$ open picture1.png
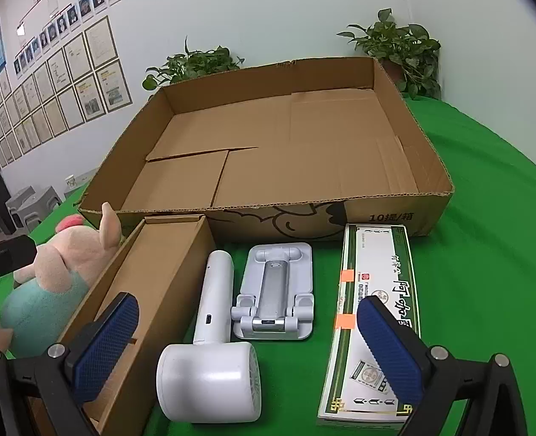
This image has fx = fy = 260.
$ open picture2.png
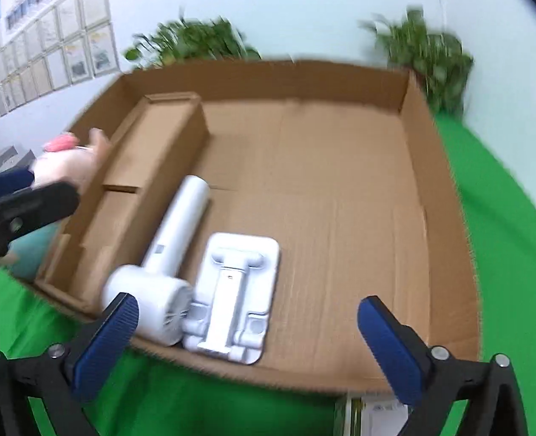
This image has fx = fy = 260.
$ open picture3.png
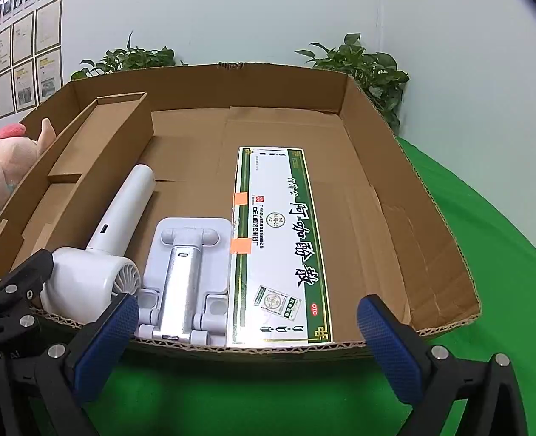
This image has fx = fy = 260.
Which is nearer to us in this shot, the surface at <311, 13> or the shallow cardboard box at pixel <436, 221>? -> The shallow cardboard box at pixel <436, 221>
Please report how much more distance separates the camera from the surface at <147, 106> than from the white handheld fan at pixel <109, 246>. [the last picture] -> 113 millimeters
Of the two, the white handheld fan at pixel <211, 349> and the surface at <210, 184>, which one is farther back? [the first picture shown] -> The surface at <210, 184>
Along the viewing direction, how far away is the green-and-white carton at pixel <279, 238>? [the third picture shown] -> 174 millimeters
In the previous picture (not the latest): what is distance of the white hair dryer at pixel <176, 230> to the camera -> 198 millimeters
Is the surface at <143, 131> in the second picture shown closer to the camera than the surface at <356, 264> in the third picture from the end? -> No
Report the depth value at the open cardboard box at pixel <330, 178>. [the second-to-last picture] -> 253 millimeters
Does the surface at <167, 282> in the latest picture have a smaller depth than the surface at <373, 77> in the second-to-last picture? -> Yes
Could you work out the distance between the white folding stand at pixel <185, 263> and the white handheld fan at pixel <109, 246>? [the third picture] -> 56 millimeters
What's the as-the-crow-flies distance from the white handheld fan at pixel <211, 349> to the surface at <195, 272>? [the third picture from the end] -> 91 millimeters
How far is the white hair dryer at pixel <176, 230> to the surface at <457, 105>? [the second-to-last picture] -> 931 millimeters
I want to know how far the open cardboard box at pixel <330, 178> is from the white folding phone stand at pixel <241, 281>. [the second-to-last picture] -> 137 millimeters
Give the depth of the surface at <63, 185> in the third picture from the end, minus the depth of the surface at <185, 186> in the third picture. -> 1635 millimeters
